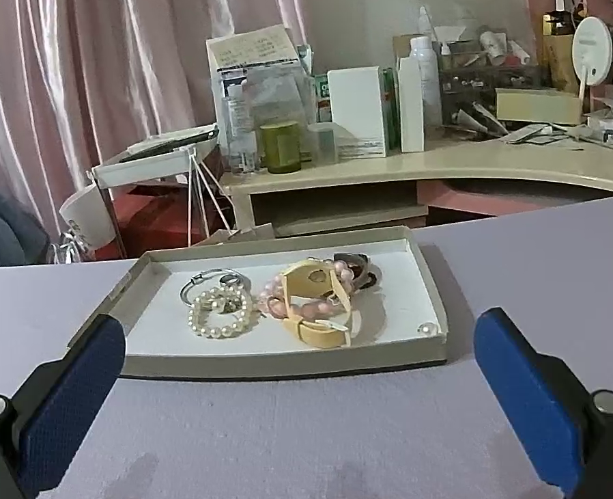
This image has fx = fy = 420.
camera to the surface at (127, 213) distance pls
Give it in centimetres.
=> 82.4 cm
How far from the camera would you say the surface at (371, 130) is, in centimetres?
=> 82.3 cm
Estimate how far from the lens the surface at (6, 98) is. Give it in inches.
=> 37.8 in
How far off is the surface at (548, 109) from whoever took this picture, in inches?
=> 32.7 in
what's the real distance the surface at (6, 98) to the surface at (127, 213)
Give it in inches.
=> 25.4 in
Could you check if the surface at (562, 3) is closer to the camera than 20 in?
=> No
